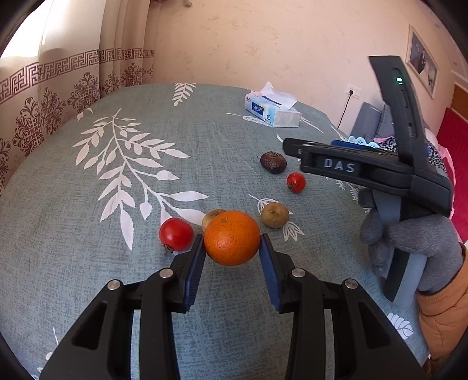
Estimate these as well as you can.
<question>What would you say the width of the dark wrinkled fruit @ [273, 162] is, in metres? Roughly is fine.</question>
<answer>0.04</answer>
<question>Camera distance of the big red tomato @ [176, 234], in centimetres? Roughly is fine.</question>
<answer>13</answer>
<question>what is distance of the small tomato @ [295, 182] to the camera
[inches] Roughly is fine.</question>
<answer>9</answer>
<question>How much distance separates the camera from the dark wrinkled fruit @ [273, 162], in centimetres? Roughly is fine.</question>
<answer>25</answer>
